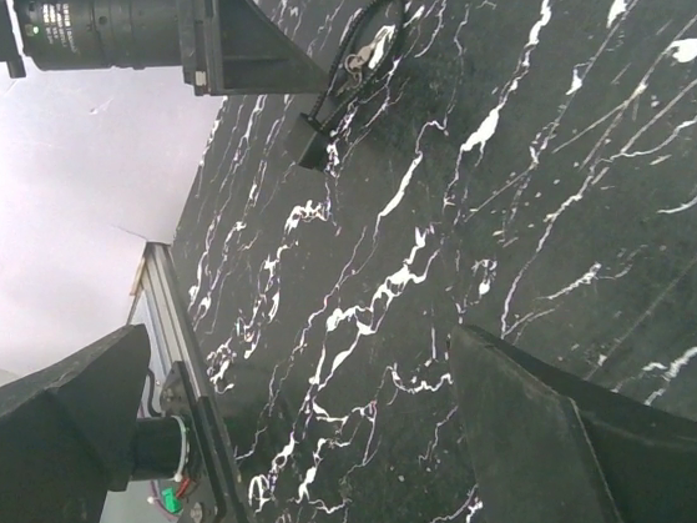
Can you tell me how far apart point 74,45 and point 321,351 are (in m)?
0.270

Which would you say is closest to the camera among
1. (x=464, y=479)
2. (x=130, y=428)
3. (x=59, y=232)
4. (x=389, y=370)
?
(x=130, y=428)

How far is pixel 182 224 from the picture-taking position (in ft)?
2.203

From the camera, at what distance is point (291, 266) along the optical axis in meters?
0.440

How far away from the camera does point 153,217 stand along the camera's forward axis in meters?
0.744

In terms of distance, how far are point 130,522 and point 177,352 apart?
0.251m

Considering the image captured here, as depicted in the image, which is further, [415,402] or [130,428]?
[415,402]

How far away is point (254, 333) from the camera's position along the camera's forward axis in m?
0.475

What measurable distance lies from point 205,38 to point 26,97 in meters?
0.359

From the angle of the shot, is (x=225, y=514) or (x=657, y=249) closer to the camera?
(x=657, y=249)

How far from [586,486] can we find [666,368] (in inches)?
6.07

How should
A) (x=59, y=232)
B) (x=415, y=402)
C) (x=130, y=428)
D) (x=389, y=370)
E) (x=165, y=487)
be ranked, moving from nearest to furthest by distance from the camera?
(x=130, y=428), (x=415, y=402), (x=389, y=370), (x=165, y=487), (x=59, y=232)

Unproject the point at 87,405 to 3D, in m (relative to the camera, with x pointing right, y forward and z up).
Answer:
(-0.051, 0.102, -0.028)

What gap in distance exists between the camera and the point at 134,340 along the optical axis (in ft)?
0.433

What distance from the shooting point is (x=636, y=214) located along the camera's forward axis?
227 millimetres

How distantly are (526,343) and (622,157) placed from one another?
3.58 inches

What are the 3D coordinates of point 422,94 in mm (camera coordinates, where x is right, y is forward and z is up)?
(45, 342, 104)

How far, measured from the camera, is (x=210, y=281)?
0.576 metres

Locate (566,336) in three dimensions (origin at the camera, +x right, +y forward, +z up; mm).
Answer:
(95, 244, -33)

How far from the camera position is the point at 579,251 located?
24.5 cm

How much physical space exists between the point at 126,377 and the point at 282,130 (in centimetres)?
38.9

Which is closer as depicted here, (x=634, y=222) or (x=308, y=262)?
(x=634, y=222)

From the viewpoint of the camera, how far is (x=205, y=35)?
1.133 feet
